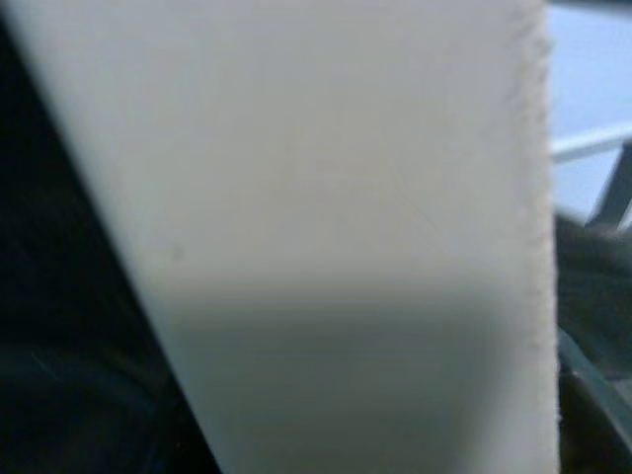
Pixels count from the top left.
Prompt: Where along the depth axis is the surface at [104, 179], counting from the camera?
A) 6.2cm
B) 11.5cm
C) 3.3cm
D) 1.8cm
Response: A

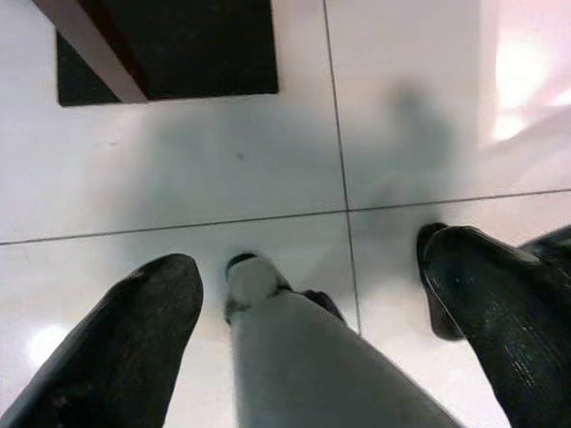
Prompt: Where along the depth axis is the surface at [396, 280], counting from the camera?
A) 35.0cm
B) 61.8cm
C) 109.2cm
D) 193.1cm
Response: B

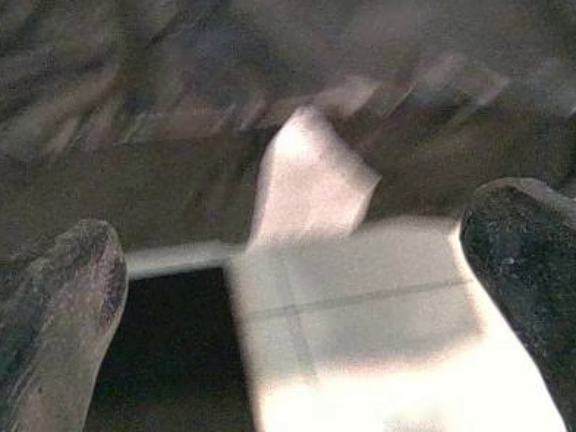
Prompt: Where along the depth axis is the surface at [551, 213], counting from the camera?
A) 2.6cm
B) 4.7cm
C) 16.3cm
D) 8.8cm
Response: D

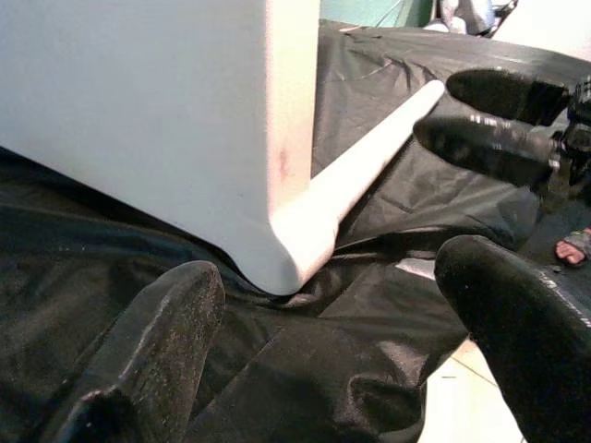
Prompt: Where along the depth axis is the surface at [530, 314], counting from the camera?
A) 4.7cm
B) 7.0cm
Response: B

